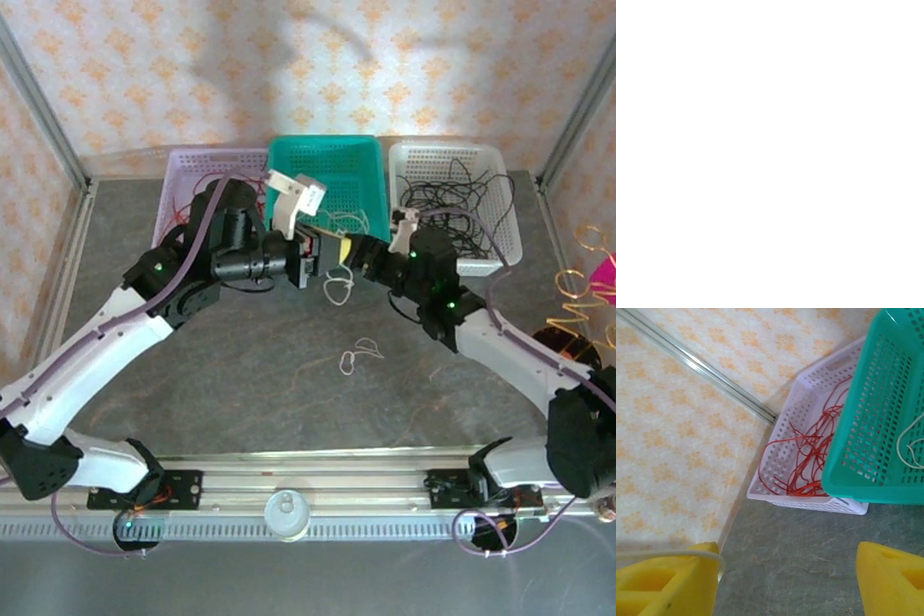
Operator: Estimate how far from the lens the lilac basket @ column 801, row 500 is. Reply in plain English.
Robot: I'd say 37.2 centimeters.
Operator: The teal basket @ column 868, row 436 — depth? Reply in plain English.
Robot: Maybe 35.2 centimeters.
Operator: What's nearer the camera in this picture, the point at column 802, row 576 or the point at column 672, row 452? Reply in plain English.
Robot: The point at column 802, row 576 is the nearer one.
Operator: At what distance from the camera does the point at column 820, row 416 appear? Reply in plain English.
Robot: Looks like 57.3 centimeters.
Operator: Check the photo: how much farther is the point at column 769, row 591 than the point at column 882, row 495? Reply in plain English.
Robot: About 22.0 centimeters further away.
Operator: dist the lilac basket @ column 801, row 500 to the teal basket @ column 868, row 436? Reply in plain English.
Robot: 13.6 centimeters
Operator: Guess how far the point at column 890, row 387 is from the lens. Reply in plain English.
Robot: It's 38.8 centimeters away.
